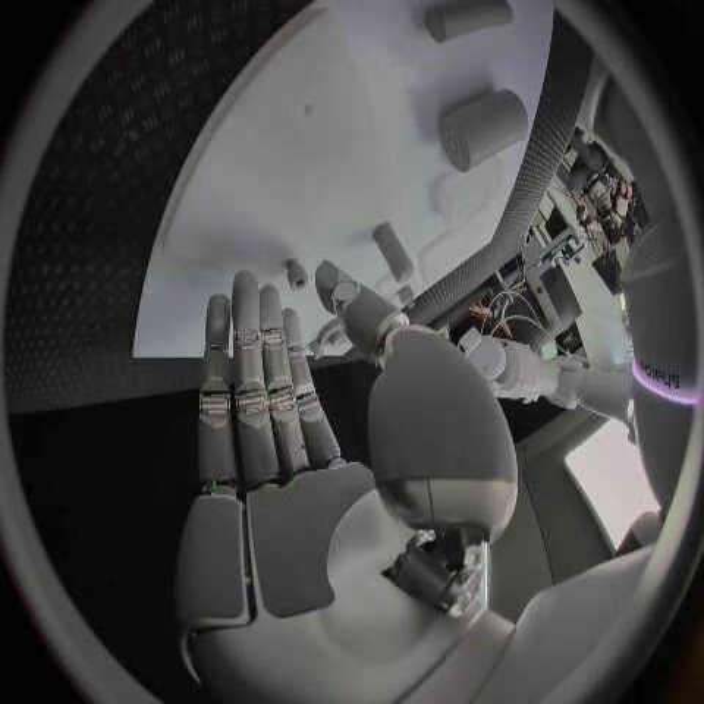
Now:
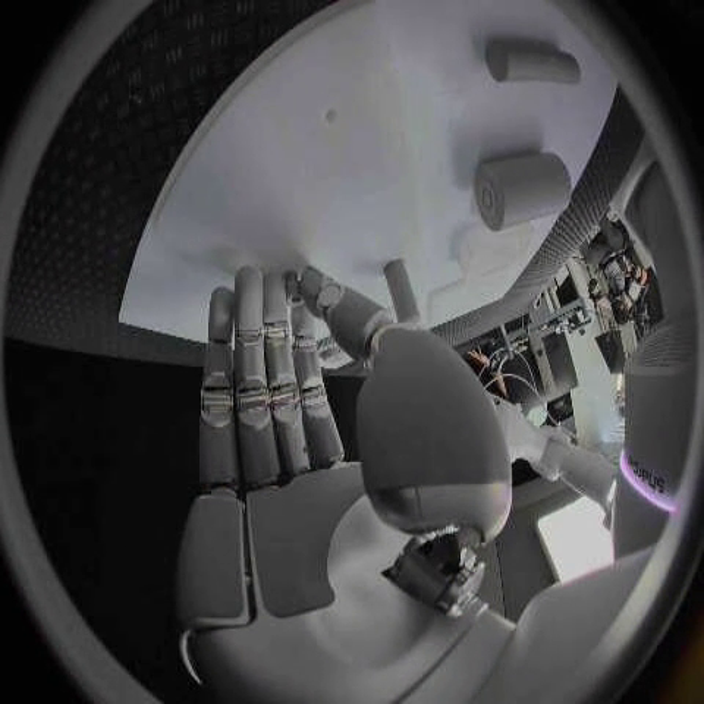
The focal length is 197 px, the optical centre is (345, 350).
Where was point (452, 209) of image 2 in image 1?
[425, 164]
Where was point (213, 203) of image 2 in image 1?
[210, 215]
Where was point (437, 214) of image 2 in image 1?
[412, 173]
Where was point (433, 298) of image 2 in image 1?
[424, 256]
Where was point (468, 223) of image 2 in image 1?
[442, 174]
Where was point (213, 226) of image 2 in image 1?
[212, 238]
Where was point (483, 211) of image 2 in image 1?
[452, 158]
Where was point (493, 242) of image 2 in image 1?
[468, 185]
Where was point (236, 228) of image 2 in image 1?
[234, 233]
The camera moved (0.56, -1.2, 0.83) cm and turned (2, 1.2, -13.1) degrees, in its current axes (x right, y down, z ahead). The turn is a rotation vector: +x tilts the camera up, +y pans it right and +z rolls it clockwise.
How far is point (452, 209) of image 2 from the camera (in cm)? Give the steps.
Match in image 1: (425, 164)
Lens distortion: too large to triangulate
Depth by eye ≈ 11.2 cm
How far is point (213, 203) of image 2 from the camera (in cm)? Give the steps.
Match in image 1: (210, 215)
Lens distortion: too large to triangulate
Depth by eye ≈ 7.3 cm
